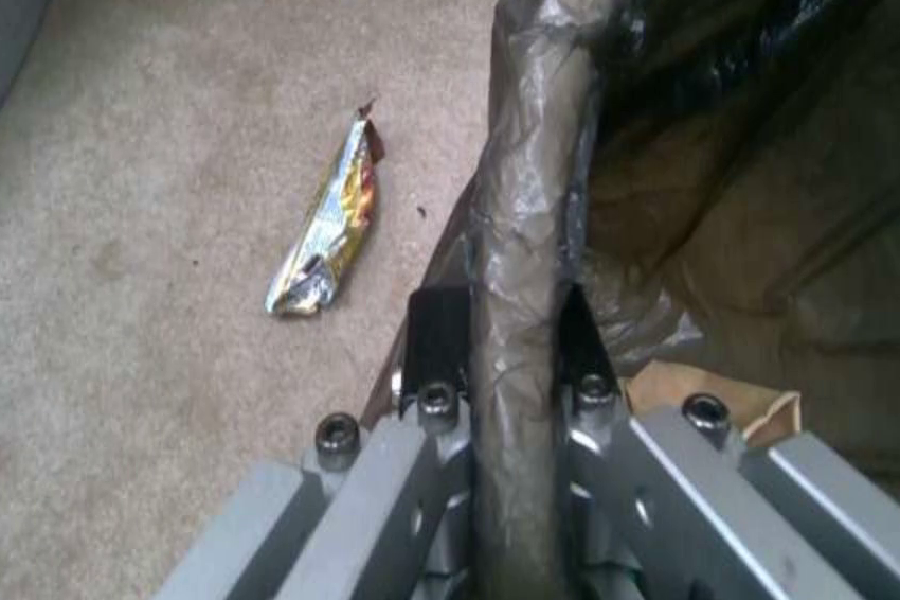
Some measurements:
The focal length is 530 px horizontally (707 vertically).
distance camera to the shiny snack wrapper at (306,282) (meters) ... 0.47
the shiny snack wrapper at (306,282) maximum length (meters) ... 0.18
